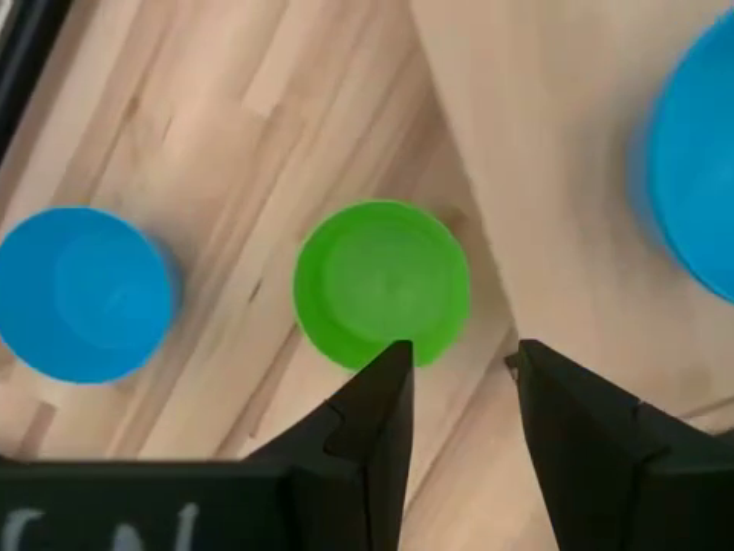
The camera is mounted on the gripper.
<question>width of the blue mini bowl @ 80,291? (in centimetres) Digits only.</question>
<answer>11.4</answer>
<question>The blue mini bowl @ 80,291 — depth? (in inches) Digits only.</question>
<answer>13.2</answer>
